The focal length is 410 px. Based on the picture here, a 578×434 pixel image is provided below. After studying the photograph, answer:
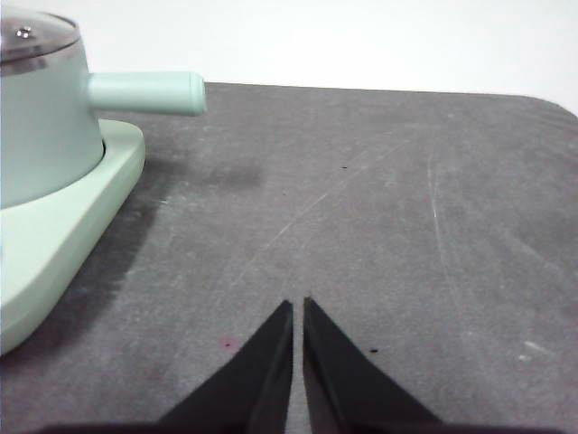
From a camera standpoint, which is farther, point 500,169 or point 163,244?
point 500,169

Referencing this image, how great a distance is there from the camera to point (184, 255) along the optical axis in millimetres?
317

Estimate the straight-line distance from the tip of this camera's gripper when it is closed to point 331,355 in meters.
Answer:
0.036

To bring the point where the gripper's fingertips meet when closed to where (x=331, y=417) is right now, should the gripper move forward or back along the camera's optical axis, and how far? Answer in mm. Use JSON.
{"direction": "back", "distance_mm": 44}

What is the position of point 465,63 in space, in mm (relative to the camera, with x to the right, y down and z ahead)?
(270, -243, 654)

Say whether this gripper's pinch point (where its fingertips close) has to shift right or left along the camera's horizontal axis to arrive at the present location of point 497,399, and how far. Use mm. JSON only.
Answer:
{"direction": "right", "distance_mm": 111}

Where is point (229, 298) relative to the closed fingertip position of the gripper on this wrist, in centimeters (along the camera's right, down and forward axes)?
(-4.7, 2.8, 15.8)

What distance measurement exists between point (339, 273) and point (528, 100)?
570mm

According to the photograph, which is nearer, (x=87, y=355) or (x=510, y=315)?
(x=87, y=355)

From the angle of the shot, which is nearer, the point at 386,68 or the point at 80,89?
the point at 80,89

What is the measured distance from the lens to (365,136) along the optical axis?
52.4 cm

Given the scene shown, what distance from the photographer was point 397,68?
2.176ft

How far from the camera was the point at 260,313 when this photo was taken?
272 mm

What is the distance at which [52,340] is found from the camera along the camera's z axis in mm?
246

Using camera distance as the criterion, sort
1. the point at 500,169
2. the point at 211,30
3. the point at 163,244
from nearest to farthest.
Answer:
the point at 163,244, the point at 500,169, the point at 211,30

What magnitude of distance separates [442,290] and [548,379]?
0.271 ft

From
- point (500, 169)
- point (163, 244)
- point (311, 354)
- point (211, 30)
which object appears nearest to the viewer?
point (311, 354)

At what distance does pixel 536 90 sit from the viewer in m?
0.671

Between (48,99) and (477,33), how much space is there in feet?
1.997

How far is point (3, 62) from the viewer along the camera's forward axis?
0.230 meters

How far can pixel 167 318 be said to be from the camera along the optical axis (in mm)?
264

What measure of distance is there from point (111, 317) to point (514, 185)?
1.314ft

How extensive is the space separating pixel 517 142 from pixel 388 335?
15.51 inches

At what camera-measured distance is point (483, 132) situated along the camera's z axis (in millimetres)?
554

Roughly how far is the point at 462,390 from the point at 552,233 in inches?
8.07

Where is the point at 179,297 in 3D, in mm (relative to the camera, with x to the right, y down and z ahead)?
(-80, 56, 280)

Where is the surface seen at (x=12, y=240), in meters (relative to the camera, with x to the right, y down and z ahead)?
(-0.165, 0.015, 0.237)
